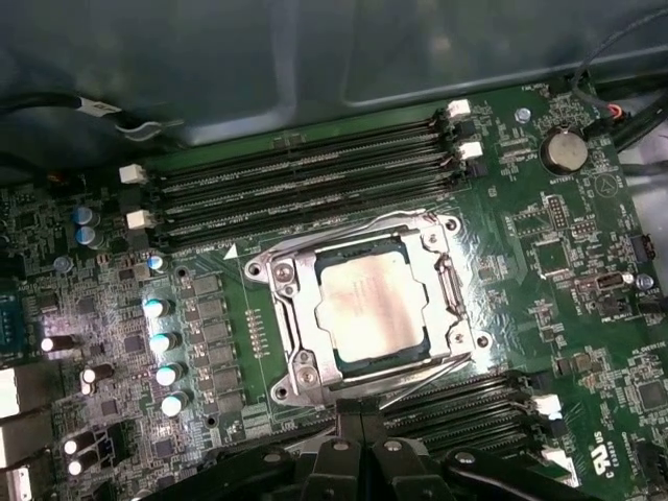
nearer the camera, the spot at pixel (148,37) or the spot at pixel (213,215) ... spot at pixel (148,37)
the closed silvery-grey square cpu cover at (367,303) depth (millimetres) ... 181
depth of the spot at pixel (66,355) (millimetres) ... 177
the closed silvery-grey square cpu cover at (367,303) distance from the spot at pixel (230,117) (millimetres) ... 103
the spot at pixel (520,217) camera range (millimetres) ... 200
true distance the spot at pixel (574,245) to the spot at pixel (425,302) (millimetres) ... 83
